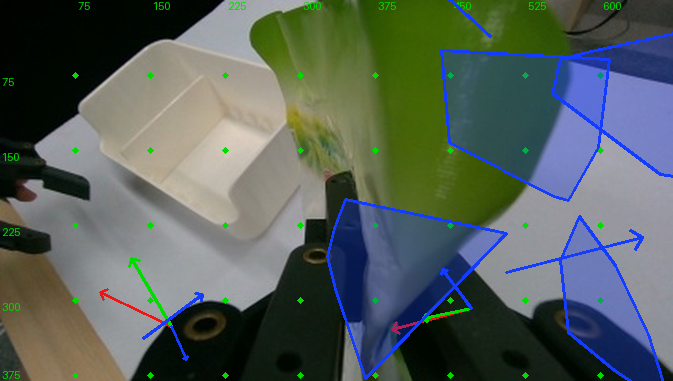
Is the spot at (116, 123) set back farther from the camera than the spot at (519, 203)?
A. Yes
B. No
A
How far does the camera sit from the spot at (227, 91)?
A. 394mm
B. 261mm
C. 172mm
A
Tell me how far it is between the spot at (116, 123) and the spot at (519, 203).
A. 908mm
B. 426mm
B
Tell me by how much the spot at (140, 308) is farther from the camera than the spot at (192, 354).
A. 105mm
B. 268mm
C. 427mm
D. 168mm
B
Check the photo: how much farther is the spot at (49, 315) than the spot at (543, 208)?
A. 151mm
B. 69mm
B
